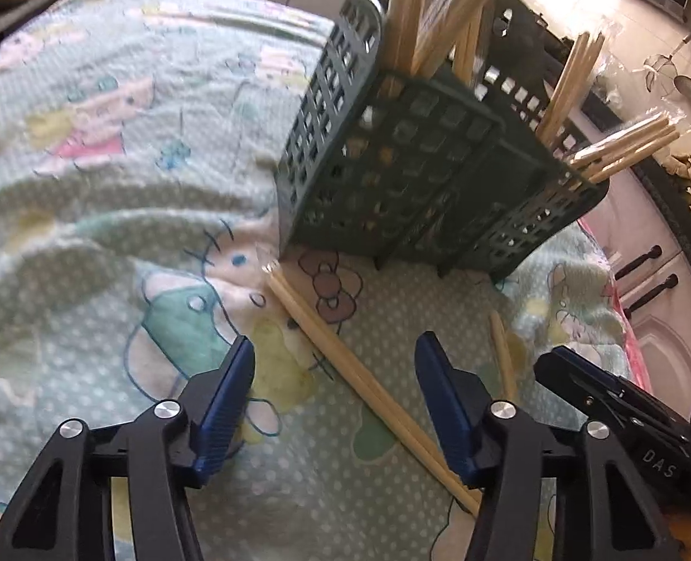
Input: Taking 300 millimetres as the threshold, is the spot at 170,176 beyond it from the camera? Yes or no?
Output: No
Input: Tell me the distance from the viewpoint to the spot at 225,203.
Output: Close to 166 millimetres.
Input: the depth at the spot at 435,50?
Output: I'd estimate 92 millimetres.
